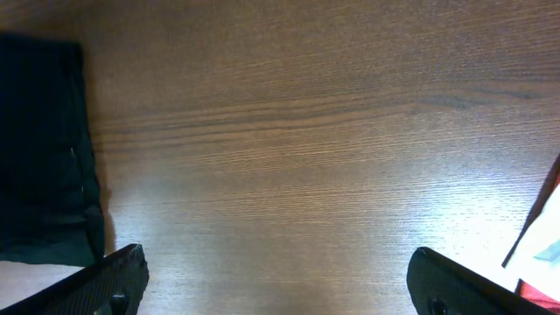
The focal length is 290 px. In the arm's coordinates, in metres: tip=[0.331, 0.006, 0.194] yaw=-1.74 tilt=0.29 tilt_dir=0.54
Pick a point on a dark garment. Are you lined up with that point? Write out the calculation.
Dark garment: at (51, 218)
Where the gripper would land: (317, 150)
Offset right in the picture ≈ -0.350 m
Offset up in the picture ≈ -0.105 m
Picture right, in the arm's axes = (cos(yaw), sin(yaw)) = (cos(-1.74), sin(-1.74)) = (-0.168, -0.986)
Picture up, in the arm's axes = (-sin(yaw), cos(yaw)) = (0.986, -0.168)
Move = offset right × picture right + offset up × picture up = -0.350 × (-0.168, -0.986) + (-0.105) × (0.986, -0.168) = (-0.045, 0.363) m
Goal = tip + move = (0.331, 0.006) + (-0.045, 0.363) = (0.286, 0.369) m
Distance to move = √((-0.045)² + 0.363²) = 0.366 m
Lined up (within 0.02 m)? 0.366 ≥ 0.02, so no
